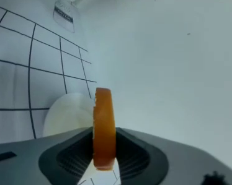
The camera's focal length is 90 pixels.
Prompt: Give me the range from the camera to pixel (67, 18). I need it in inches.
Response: 9.4 in

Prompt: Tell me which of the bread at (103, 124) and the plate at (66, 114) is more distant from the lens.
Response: the plate

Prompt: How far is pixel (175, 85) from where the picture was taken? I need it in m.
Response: 0.196 m

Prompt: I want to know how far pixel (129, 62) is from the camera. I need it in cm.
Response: 24.1 cm

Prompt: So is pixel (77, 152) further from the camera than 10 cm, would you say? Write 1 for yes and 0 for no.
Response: 0

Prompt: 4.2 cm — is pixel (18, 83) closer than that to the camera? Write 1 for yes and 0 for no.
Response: 0

